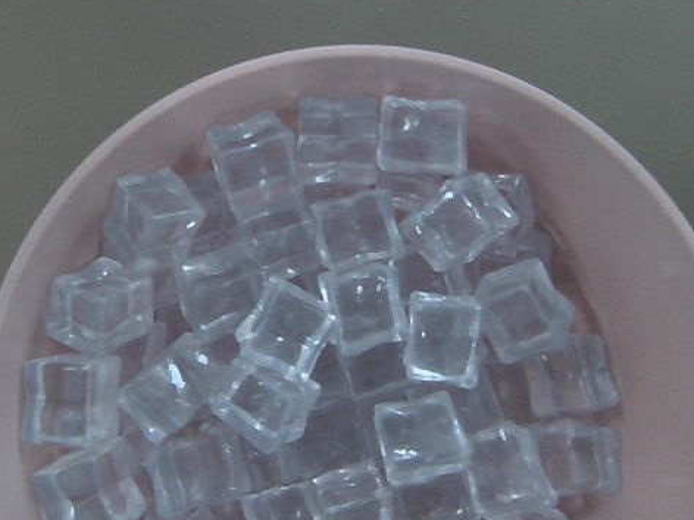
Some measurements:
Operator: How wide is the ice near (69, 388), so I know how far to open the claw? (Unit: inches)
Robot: 1.0
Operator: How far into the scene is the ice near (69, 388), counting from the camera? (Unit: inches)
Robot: 7.6
